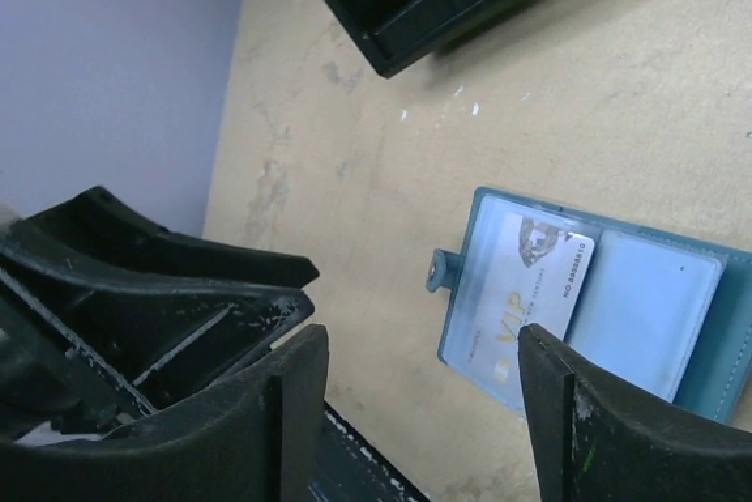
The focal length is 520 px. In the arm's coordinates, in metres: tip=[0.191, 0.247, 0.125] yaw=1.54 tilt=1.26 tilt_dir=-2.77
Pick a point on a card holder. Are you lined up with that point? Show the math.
Card holder: pixel (674, 309)
Going straight down, the gripper lands at: (606, 343)
Offset right in the picture: about 0.031 m
Offset up in the picture: about 0.011 m
Picture right, in the arm's axes = (cos(yaw), sin(yaw)) = (cos(1.54), sin(1.54)) = (0.031, 1.000)
Picture up, in the arm's axes = (-sin(yaw), cos(yaw)) = (-1.000, 0.031)
Move = offset right * picture right + offset up * picture up = 0.031 * (0.031, 1.000) + 0.011 * (-1.000, 0.031) = (-0.010, 0.031) m
New position = tip + move = (0.191, 0.247) + (-0.010, 0.031) = (0.181, 0.278) m
Length of the move = sqrt((-0.010)^2 + 0.031^2) = 0.033 m
Lined up (within 0.02 m)? 0.033 >= 0.02, so no
